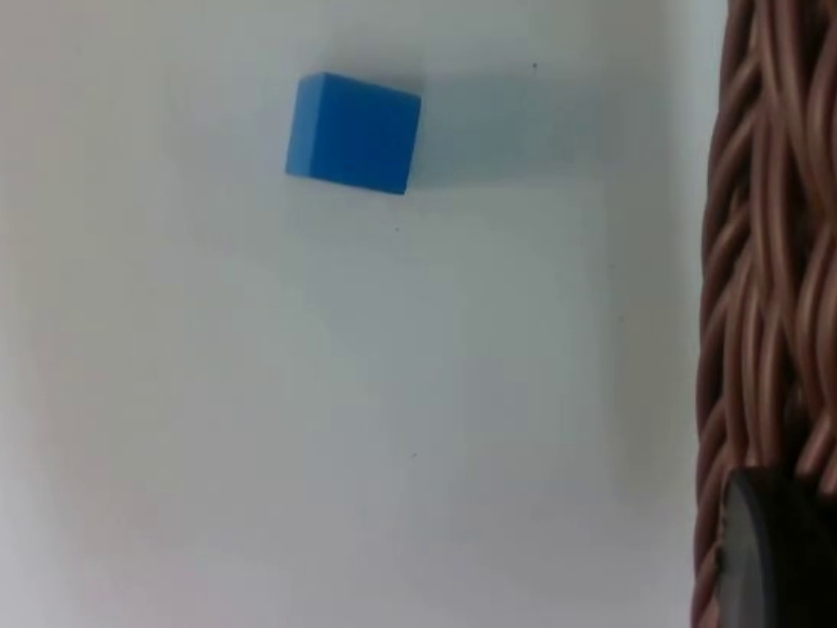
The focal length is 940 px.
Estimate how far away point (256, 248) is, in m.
0.283
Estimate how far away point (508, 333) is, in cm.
31.6
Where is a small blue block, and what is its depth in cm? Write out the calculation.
Position in the image: (356, 133)
Edge pixels: (293, 120), (413, 144)
Size in the image = √((413 - 293)² + (144 - 120)²) = 122 px
Physical size ≈ 3.7 cm
Depth = focal length · physical size / size in the image = 940 · 3.7 / 122 = 28.5 cm
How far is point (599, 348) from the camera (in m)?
0.330
